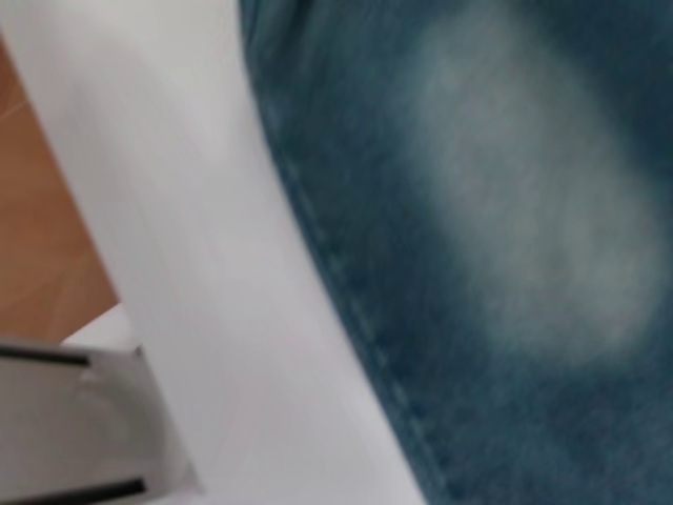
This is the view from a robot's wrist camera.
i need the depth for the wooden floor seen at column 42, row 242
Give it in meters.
1.283 m
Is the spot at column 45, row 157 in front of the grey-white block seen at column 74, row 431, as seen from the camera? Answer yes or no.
no
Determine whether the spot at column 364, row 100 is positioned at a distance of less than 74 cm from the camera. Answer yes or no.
yes
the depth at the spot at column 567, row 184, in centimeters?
27.8 cm
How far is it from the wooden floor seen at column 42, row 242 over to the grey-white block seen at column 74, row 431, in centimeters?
79.4 cm
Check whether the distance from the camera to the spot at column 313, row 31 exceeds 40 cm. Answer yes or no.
no
